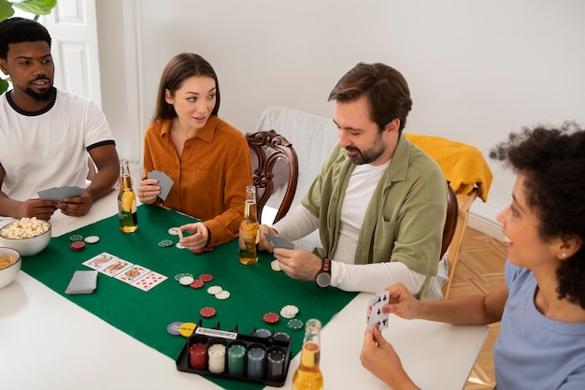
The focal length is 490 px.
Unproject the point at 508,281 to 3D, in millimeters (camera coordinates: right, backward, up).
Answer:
(560, -1274, -225)

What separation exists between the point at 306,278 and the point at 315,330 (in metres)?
0.50

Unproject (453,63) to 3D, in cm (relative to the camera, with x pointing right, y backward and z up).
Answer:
(117, -357, 96)

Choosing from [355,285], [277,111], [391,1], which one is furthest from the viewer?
[391,1]

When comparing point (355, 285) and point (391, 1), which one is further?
point (391, 1)

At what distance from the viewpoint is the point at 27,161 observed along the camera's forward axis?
2.12 meters

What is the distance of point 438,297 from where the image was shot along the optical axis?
7.10ft

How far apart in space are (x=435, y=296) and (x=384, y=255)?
644 mm

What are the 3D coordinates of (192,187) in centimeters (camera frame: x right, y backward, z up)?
(-40, -196, 3)

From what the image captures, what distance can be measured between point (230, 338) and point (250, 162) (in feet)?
3.33

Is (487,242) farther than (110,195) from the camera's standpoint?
Yes

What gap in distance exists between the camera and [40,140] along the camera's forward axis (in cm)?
211

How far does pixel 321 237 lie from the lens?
1854 millimetres

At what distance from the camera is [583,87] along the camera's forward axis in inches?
125

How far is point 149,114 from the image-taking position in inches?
167

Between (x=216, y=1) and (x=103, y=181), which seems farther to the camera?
(x=216, y=1)

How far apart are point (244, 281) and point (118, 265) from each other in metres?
0.40

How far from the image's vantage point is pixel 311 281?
1460mm

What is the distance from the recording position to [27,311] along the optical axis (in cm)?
129

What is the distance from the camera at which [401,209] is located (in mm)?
1569

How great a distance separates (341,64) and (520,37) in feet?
4.13

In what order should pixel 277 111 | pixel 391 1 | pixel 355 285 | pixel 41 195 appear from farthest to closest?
pixel 391 1 → pixel 277 111 → pixel 41 195 → pixel 355 285

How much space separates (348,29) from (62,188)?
2.65m
